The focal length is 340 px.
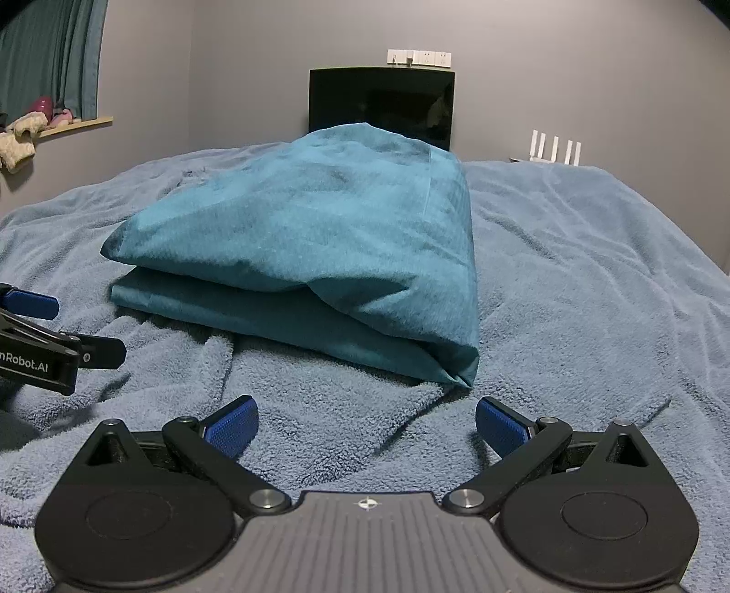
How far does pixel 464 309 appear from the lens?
20.0cm

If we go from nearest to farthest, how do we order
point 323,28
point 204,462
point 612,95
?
point 204,462 < point 612,95 < point 323,28

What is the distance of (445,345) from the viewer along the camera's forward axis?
188mm

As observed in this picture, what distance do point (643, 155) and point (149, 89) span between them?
9.517ft

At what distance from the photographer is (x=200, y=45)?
5.496 ft

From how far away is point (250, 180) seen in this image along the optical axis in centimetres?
26.5

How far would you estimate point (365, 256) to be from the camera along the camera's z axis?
0.201 meters

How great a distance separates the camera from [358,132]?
39.3cm

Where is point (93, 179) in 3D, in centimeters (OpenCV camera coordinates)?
(-154.7, -76.9, 134.5)

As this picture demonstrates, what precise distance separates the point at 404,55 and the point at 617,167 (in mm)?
1279

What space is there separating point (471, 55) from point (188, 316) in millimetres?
1867

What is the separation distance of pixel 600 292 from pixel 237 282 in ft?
1.015

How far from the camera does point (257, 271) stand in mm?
200

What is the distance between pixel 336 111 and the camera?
160.5 cm

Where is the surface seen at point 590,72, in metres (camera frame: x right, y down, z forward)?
(1.138, -1.253, 1.150)

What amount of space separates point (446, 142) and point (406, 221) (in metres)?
1.555

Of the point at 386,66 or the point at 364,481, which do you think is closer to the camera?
the point at 364,481

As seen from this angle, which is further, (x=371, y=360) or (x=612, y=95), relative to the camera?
(x=612, y=95)

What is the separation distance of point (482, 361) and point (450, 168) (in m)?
0.234

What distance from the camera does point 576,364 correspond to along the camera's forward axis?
0.205m

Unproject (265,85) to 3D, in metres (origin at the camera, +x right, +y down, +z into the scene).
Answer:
(-0.655, -1.456, 1.750)

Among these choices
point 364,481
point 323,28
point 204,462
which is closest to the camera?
point 204,462

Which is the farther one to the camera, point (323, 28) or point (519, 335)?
point (323, 28)
